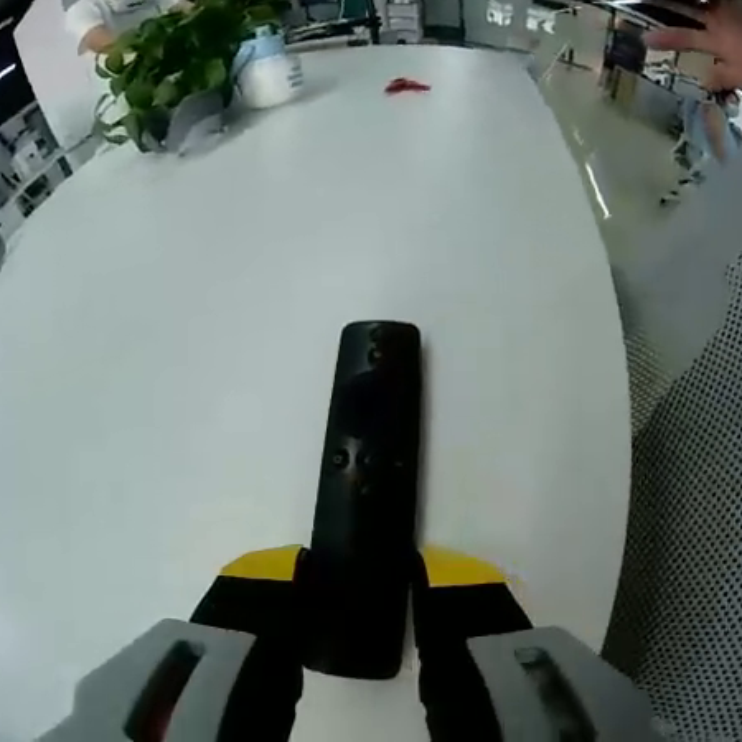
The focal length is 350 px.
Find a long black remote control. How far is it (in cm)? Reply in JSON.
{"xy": [356, 564], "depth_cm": 10.1}
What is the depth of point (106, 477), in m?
0.152
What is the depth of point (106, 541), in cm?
13.4
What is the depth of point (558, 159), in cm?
26.7
